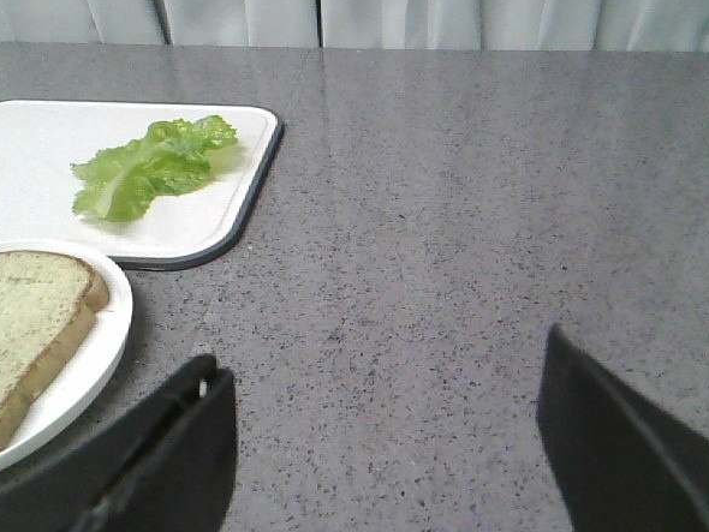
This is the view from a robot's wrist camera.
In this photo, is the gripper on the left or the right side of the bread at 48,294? Right
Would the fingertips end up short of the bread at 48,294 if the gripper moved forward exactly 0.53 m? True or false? False
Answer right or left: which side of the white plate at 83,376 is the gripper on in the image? Right
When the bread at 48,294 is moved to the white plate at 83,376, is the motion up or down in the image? Down
